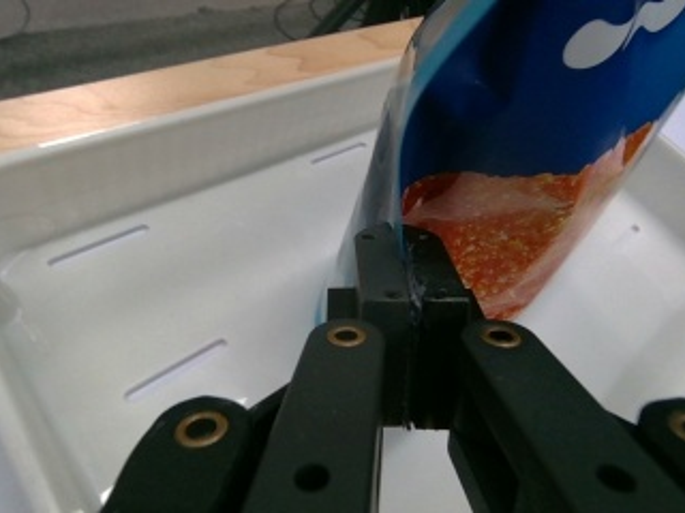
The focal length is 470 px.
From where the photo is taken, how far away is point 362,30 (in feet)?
1.135

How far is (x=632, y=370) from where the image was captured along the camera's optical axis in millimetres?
205

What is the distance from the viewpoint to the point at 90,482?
12.8 cm

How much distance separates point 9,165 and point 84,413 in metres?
0.076

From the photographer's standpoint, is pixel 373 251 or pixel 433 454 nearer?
pixel 373 251

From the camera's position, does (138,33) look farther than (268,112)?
Yes

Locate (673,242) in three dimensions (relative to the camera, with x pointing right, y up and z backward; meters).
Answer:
(0.191, 0.008, -0.264)

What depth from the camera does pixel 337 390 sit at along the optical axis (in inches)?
2.45

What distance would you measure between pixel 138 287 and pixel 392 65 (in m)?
0.152

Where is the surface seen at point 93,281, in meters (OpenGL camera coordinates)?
(-0.086, -0.008, -0.160)

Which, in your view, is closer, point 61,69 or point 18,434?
point 18,434

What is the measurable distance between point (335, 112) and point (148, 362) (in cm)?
13.5

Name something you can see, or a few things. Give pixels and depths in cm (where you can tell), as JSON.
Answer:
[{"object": "white tray", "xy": [108, 182], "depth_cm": 16.2}, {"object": "blue snack pouch", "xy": [555, 105]}]

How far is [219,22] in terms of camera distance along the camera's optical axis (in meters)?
1.399

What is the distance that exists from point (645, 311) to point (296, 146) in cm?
18.9

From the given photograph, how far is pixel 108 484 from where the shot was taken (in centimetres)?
12.9

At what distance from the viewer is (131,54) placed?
1.223m

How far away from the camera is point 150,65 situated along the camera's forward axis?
4.005 ft
